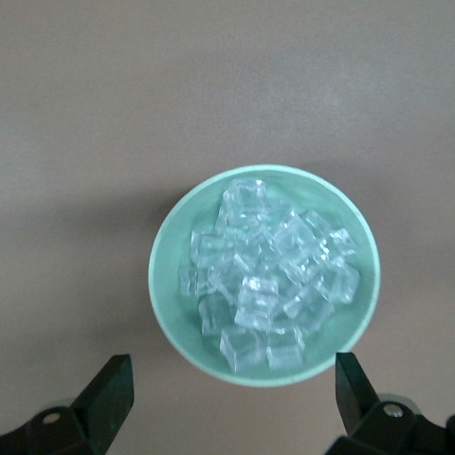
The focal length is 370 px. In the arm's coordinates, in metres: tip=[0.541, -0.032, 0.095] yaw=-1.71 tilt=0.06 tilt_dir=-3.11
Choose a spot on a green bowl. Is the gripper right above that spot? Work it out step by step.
Green bowl: at (307, 190)
Spot straight below the gripper: (238, 306)
Error right in the image ≈ 0.040 m
Error up in the image ≈ 0.071 m
Image right, in the arm's axes = (cos(yaw), sin(yaw)) = (cos(-1.71), sin(-1.71)) = (-0.139, -0.990)
Image up, in the arm's axes = (-sin(yaw), cos(yaw)) = (0.990, -0.139)
Move = error right · image right + error up · image up = 0.040 · (-0.139, -0.990) + 0.071 · (0.990, -0.139) = (0.065, -0.049) m
Target = tip + move = (0.541, -0.032) + (0.065, -0.049) = (0.606, -0.081) m
Length of the move = √(0.065² + (-0.049)²) = 0.081 m
Lined up (within 0.02 m)? 0.081 ≥ 0.02, so no
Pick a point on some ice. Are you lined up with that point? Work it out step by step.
Ice: at (242, 345)
Spot straight below the gripper: (238, 306)
Error right in the image ≈ 0.001 m
Error up in the image ≈ -0.027 m
Image right, in the arm's axes = (cos(yaw), sin(yaw)) = (cos(-1.71), sin(-1.71)) = (-0.139, -0.990)
Image up, in the arm's axes = (-sin(yaw), cos(yaw)) = (0.990, -0.139)
Move = error right · image right + error up · image up = 0.001 · (-0.139, -0.990) + (-0.027) · (0.990, -0.139) = (-0.027, 0.003) m
Target = tip + move = (0.541, -0.032) + (-0.027, 0.003) = (0.514, -0.029) m
Length of the move = √((-0.027)² + 0.003²) = 0.027 m
Lined up (within 0.02 m)? 0.027 ≥ 0.02, so no
